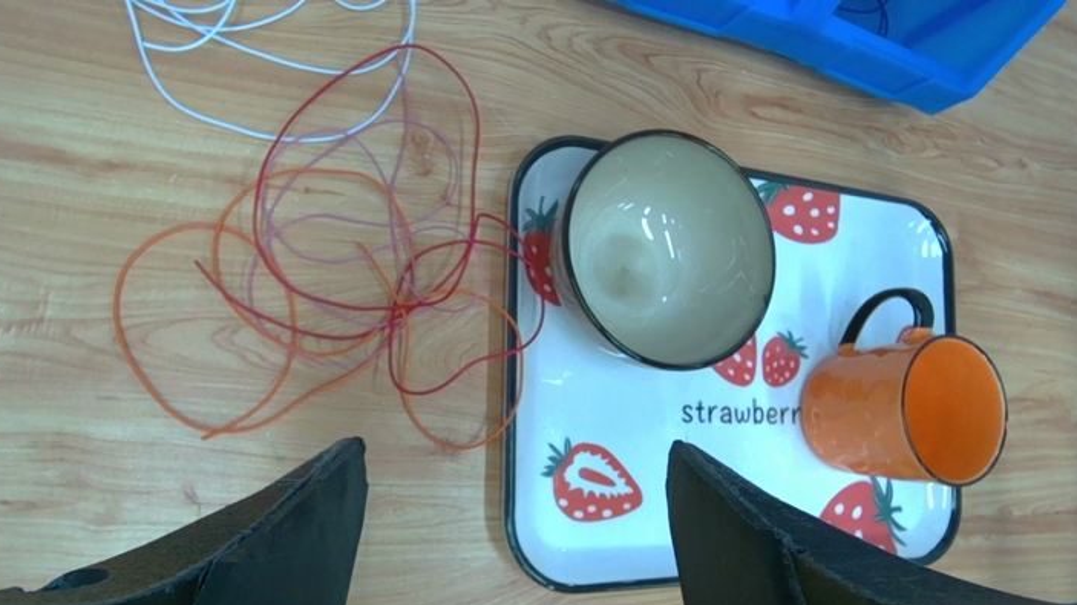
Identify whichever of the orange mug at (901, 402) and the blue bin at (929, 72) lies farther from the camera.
That's the blue bin.
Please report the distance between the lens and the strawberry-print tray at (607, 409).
Approximately 40.3 centimetres.
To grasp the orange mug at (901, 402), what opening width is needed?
11.5 centimetres, roughly.
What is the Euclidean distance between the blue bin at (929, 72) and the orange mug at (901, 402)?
Approximately 24.2 centimetres.
